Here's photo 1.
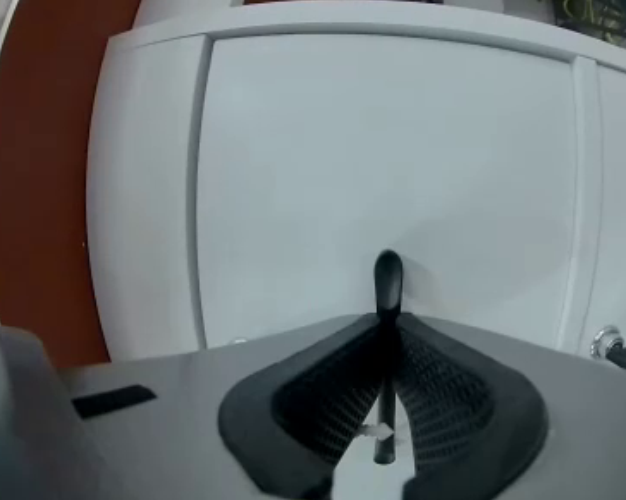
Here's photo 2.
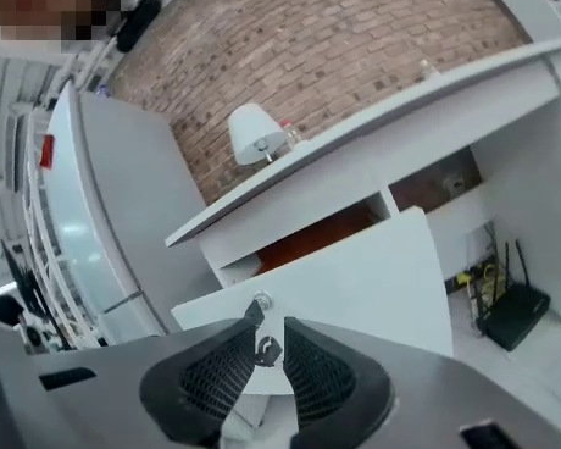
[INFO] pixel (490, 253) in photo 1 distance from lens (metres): 0.09
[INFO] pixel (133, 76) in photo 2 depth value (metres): 0.89
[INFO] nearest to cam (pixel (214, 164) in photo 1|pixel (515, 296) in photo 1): pixel (515, 296) in photo 1
